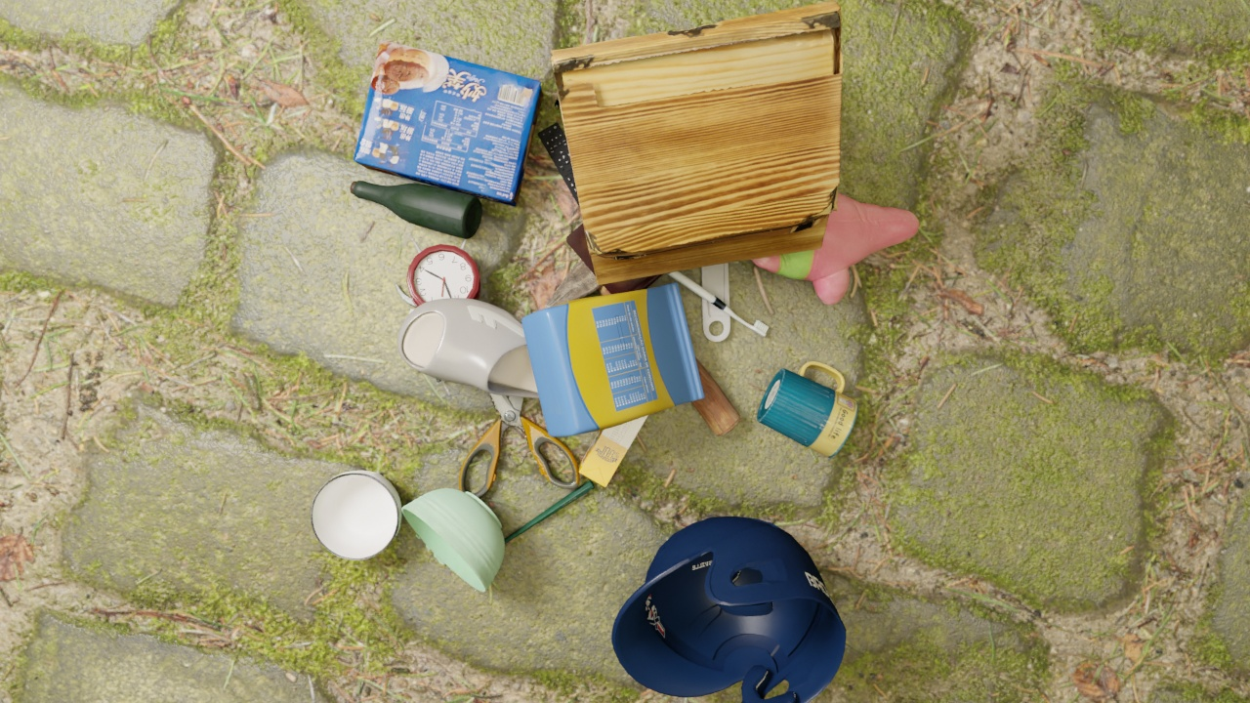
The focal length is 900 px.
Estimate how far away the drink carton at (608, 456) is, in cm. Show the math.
Edges: (645, 416), (602, 487)
True size ~ 10.8 cm
Apparent size = sqrt((645 - 602)**2 + (487 - 416)**2) = 83 px
Distance from the camera = focal length * true size / apparent size = 900 * 10.8 / 83 = 117.1 cm
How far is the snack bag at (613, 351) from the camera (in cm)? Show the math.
Edges: (534, 379), (692, 341)
True size ~ 19.9 cm
Apparent size = sqrt((692 - 534)**2 + (379 - 341)**2) = 163 px
Distance from the camera = focal length * true size / apparent size = 900 * 19.9 / 163 = 109.9 cm
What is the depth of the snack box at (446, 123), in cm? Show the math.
Edges: (366, 99), (529, 141)
True size ~ 21.2 cm
Apparent size = sqrt((529 - 366)**2 + (141 - 99)**2) = 168 px
Distance from the camera = focal length * true size / apparent size = 900 * 21.2 / 168 = 113.6 cm
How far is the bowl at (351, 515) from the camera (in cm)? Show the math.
Edges: (311, 515), (401, 515)
True size ~ 11.8 cm
Apparent size = 401 - 311 = 90 px
Distance from the camera = focal length * true size / apparent size = 900 * 11.8 / 90 = 118.0 cm
